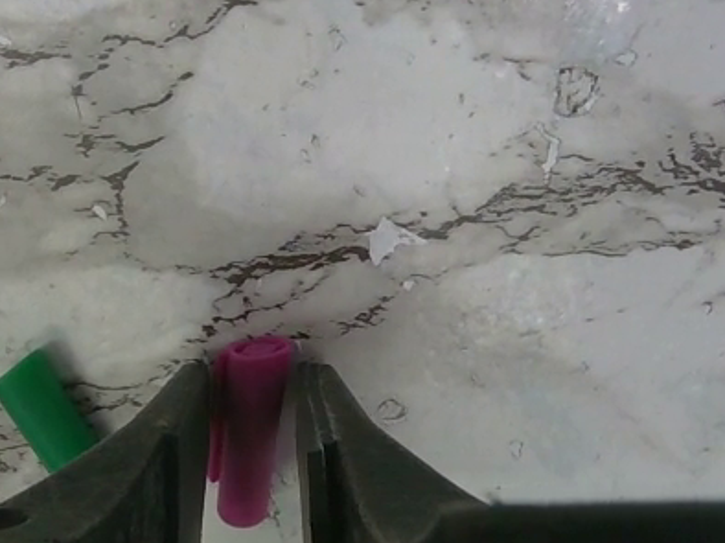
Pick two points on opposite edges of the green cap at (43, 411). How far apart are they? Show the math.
Physical size ≈ 1.1 cm
Edge pixels: (19, 427), (67, 396)
Size in pixels = √((67 - 19)² + (427 - 396)²) = 57 px
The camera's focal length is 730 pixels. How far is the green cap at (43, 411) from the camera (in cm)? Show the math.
Distance = focal length × physical size / size in pixels = 730 × 1.1 / 57 = 14.1 cm
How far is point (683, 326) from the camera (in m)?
0.145
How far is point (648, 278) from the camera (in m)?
0.142
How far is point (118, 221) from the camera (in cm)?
14.2
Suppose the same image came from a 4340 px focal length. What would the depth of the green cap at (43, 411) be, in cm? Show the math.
Distance = focal length × physical size / size in pixels = 4340 × 1.1 / 57 = 83.8 cm
